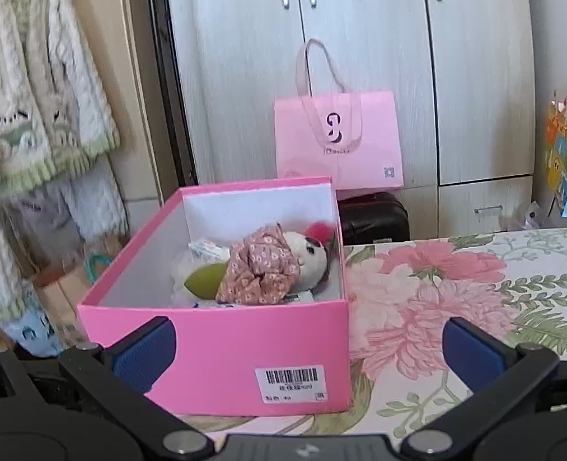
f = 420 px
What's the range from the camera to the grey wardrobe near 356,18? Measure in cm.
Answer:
100.4
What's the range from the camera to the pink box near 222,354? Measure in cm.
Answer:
28.7
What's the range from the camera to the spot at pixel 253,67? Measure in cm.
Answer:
106.2
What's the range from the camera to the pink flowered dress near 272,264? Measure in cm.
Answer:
38.6
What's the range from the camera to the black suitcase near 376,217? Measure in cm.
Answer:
100.5
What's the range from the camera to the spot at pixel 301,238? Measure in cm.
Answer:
44.7
